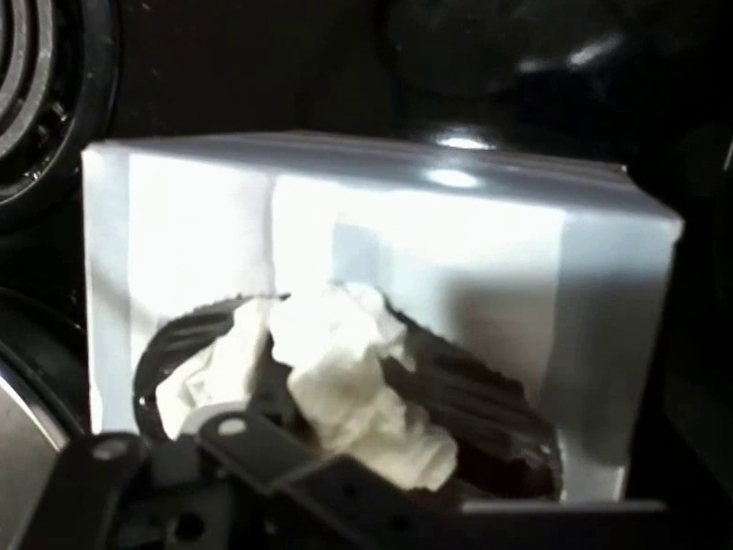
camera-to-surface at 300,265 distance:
144 millimeters
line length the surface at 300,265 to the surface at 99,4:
194 millimeters
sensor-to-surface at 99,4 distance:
276 millimeters
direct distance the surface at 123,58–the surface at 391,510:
253 millimeters
